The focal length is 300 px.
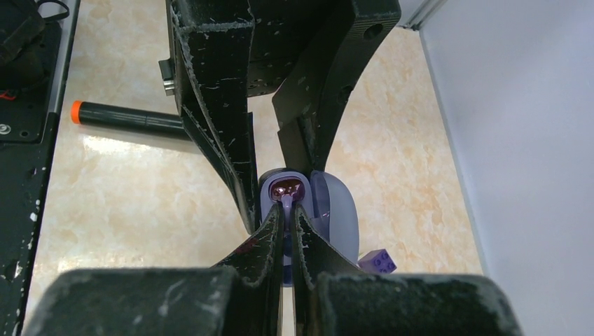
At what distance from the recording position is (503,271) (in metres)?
0.570

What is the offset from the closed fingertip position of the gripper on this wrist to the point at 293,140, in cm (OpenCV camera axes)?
(0.2, -3.7, 2.1)

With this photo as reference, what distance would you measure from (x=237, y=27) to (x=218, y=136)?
48 millimetres

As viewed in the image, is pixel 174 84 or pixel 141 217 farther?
pixel 141 217

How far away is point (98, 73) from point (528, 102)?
2.361 ft

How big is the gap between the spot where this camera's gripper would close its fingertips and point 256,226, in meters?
0.023

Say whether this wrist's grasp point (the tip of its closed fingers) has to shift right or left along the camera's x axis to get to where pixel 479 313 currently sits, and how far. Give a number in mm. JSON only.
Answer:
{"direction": "right", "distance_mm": 23}

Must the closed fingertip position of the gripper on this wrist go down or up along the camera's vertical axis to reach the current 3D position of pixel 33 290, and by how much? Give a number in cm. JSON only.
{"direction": "down", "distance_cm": 11.9}

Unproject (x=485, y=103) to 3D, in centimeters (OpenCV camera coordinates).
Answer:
(38.3, -13.5, 61.0)

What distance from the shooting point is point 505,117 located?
57.4cm

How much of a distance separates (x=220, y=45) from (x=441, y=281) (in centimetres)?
8.4

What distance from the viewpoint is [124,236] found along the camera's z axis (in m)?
0.395

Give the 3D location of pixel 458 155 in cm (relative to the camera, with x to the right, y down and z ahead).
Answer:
(35.1, -3.3, 65.7)

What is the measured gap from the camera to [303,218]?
0.406 ft

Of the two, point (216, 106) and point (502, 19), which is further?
point (502, 19)

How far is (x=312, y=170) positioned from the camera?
0.515 ft

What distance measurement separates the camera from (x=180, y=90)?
0.457 ft

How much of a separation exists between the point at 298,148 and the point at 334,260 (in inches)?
3.62

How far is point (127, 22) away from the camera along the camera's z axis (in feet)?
1.630

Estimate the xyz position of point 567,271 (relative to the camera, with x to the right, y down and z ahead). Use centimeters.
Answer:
(42.9, 16.2, 47.7)

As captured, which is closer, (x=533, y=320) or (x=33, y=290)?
(x=33, y=290)

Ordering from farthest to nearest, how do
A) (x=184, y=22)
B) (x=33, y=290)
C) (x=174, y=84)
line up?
(x=33, y=290) → (x=174, y=84) → (x=184, y=22)

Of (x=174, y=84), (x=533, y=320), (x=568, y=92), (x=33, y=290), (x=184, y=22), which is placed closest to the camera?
(x=184, y=22)

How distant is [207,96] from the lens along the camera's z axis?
107mm

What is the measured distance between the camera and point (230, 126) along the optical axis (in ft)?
0.400

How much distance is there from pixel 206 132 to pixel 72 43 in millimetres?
463

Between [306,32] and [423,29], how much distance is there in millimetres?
781
